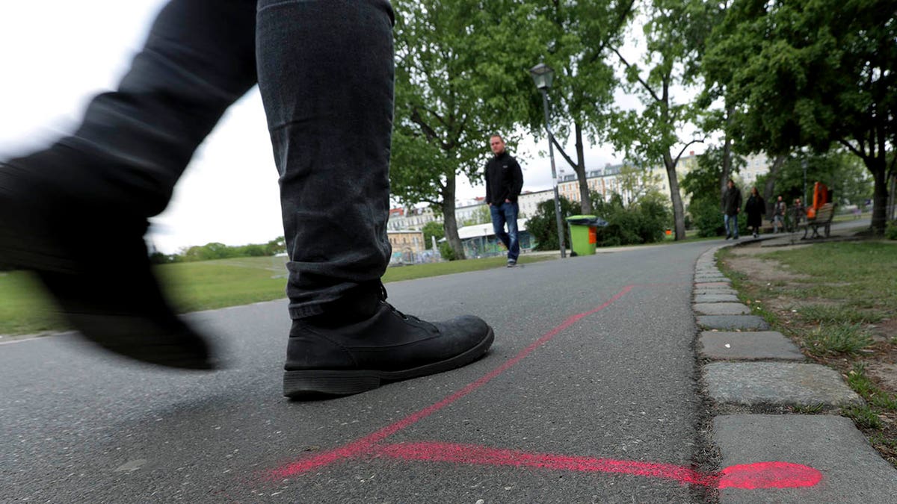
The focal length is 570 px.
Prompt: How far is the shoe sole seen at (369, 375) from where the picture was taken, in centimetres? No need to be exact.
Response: 78 centimetres

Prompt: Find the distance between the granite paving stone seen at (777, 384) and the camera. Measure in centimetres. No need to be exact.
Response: 68 centimetres

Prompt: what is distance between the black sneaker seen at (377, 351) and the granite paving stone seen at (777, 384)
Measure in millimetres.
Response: 500 millimetres

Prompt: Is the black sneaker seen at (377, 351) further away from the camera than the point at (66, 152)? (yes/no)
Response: yes

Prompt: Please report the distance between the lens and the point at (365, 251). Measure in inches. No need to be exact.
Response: 29 inches

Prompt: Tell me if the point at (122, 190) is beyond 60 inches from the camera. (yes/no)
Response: no

